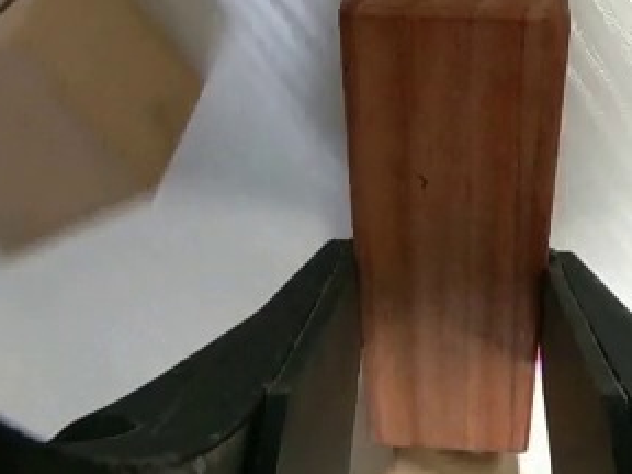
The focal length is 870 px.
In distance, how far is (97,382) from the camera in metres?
0.201

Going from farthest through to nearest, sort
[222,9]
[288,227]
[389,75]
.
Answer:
[288,227]
[222,9]
[389,75]

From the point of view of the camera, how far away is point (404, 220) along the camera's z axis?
0.128 meters

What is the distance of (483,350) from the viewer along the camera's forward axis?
0.463 ft

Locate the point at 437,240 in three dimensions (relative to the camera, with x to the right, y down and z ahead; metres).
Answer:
(0.018, 0.000, 0.129)

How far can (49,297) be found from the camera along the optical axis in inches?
7.29

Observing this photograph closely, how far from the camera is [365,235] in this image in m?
0.131

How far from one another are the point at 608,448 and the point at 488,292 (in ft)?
0.192

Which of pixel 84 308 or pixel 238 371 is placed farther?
pixel 84 308

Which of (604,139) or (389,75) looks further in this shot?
(604,139)

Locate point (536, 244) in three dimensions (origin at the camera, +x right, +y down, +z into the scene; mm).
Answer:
(33, 1, 126)

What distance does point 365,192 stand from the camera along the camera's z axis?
12.7 centimetres

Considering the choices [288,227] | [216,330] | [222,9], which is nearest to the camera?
[222,9]

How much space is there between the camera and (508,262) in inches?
5.06

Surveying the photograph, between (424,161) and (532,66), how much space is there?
0.069 ft

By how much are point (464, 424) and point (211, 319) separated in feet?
0.189

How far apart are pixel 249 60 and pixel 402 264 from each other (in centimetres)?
4.2

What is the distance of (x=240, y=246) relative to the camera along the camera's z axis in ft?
0.558

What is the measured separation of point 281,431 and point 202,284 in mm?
98

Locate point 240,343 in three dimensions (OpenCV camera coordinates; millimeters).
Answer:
(-8, 12, 103)

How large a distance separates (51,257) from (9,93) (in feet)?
0.209

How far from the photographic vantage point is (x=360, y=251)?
0.437 feet

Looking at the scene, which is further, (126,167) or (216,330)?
(216,330)
